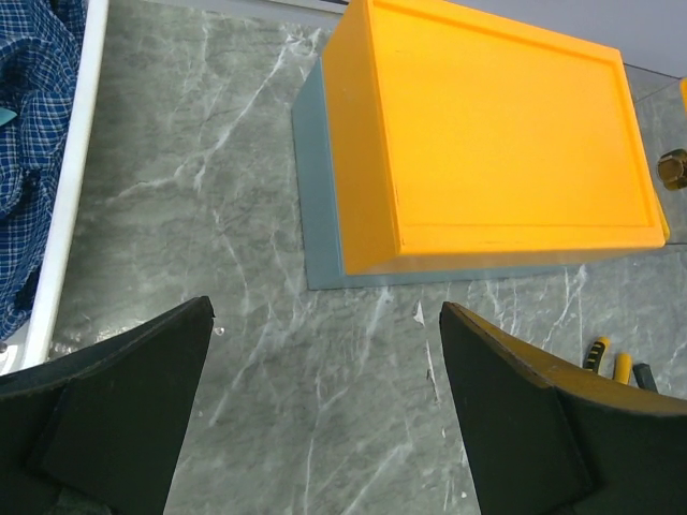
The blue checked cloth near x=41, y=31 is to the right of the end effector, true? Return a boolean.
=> false
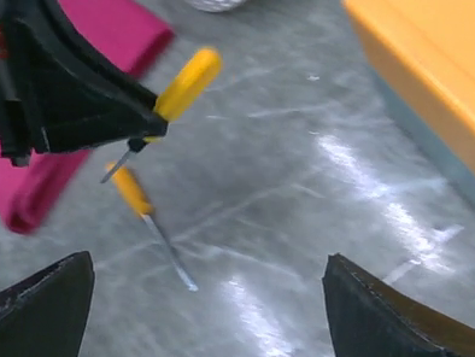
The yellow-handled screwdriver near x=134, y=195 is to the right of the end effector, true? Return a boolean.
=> false
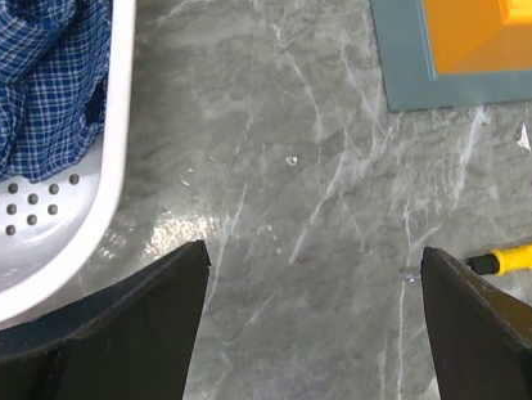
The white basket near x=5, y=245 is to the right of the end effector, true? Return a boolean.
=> false
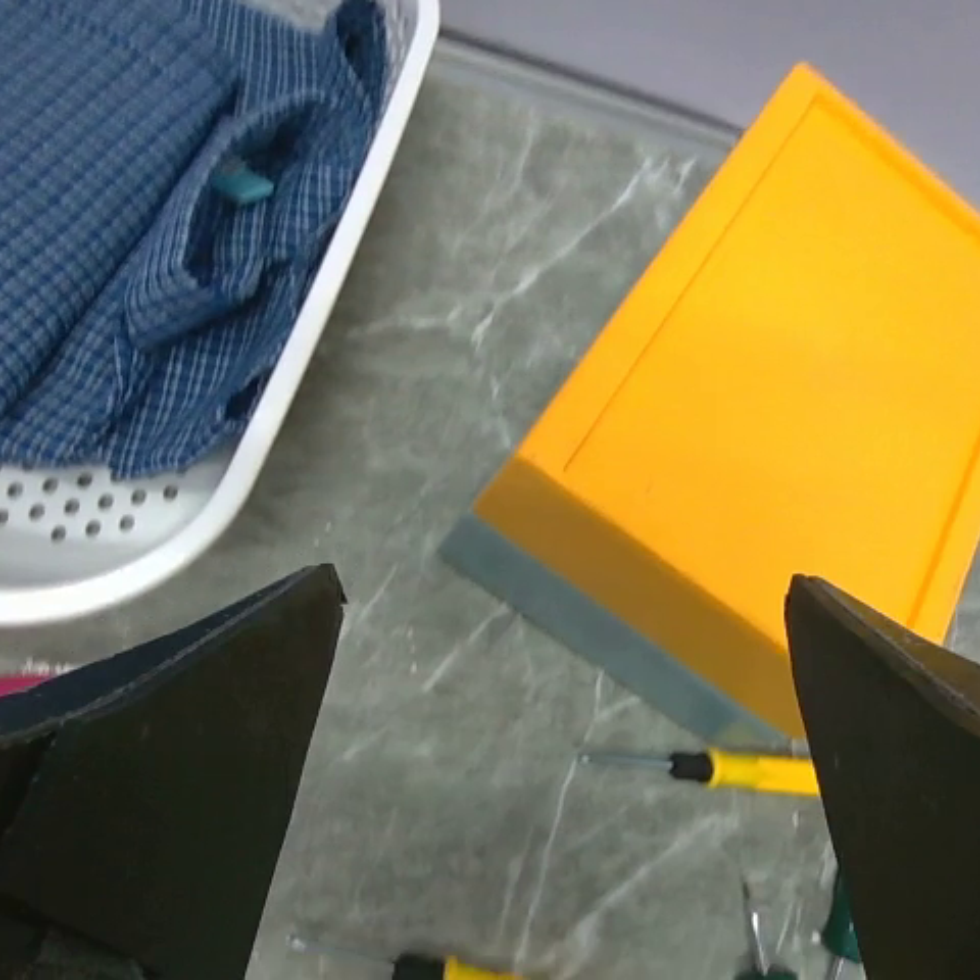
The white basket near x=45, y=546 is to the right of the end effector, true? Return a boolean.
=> false
